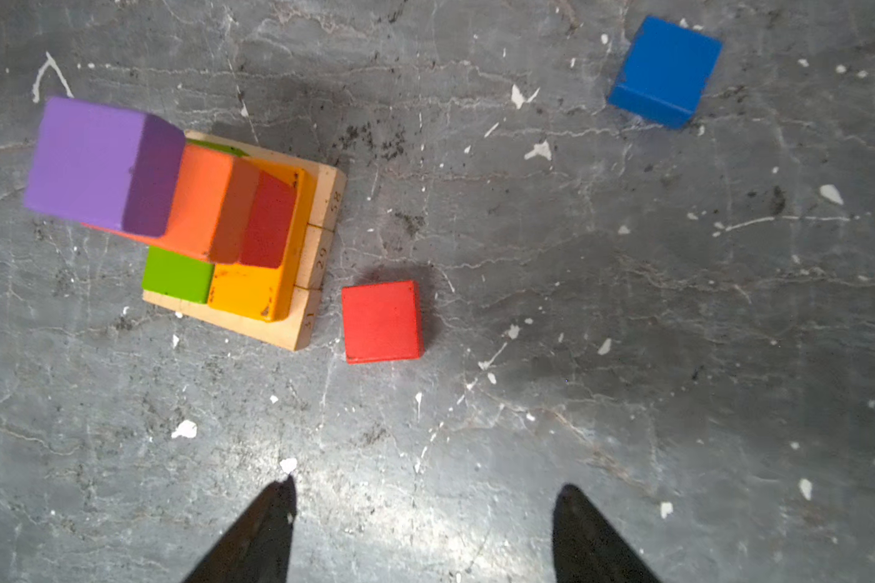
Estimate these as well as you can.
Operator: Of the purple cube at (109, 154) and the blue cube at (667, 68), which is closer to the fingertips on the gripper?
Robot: The purple cube.
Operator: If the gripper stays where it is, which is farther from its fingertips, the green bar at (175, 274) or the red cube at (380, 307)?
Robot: The green bar.
